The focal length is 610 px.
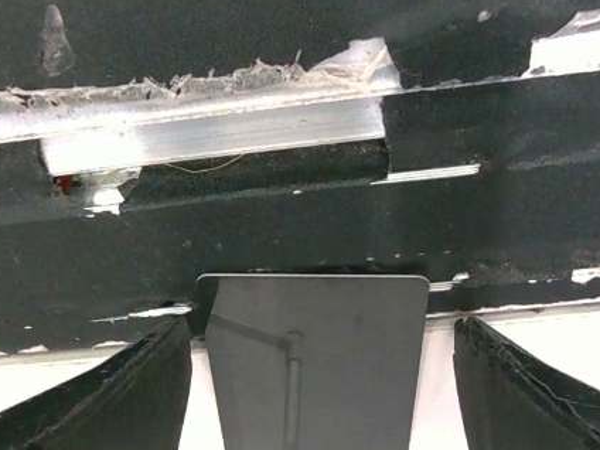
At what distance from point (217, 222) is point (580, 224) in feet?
0.258

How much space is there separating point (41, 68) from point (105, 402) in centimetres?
6.1

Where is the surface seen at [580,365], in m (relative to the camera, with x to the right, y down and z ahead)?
(0.073, 0.037, 0.154)

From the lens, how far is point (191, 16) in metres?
0.107

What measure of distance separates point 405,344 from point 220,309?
47 millimetres

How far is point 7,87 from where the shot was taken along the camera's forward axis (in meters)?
0.115

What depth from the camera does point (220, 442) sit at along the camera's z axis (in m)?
0.177

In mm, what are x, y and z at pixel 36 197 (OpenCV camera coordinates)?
(-56, -6, 133)

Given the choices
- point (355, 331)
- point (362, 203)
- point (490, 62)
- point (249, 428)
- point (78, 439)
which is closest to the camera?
point (78, 439)

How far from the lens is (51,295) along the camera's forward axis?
148 millimetres

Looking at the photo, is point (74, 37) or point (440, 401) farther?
point (440, 401)

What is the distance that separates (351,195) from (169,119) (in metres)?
0.040

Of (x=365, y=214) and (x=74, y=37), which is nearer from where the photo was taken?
(x=74, y=37)

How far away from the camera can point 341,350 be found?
0.503ft

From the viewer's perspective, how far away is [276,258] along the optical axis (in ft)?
0.456

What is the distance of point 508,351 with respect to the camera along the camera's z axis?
0.374ft

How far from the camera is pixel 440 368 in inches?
6.18

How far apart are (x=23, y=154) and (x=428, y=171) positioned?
83 mm

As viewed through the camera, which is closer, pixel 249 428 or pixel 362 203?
pixel 362 203

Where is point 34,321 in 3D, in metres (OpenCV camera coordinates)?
(-0.066, 0.024, 0.153)

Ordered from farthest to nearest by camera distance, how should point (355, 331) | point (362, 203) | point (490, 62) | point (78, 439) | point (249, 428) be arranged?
point (249, 428), point (355, 331), point (362, 203), point (490, 62), point (78, 439)

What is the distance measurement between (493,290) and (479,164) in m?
0.033

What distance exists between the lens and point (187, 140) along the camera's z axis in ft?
0.407
